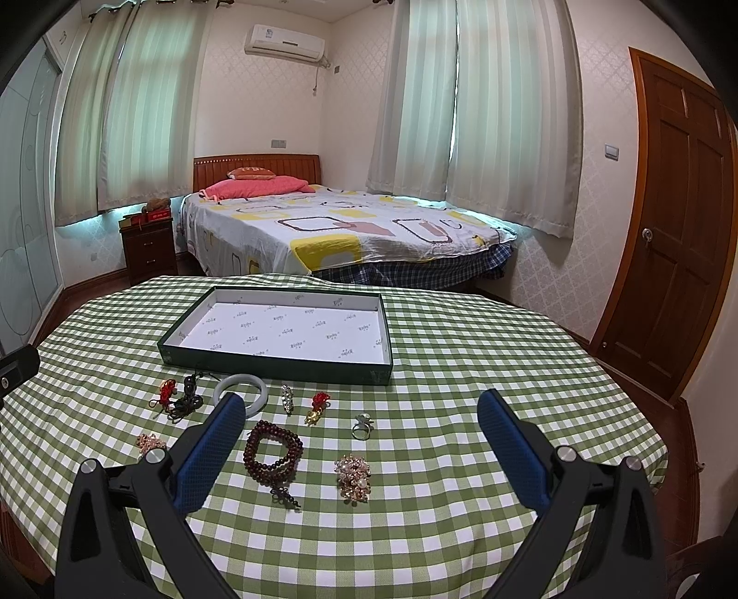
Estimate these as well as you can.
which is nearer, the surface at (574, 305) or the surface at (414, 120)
The surface at (574, 305).

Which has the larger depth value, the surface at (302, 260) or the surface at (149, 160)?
The surface at (149, 160).

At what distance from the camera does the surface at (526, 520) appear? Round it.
0.2 meters.

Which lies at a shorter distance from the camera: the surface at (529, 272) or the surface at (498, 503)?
The surface at (498, 503).

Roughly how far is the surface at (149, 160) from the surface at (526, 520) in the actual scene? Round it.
2.8 meters.

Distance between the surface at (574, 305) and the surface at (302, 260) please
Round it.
1.6 meters.

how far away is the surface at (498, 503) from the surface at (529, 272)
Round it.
1.7 meters.

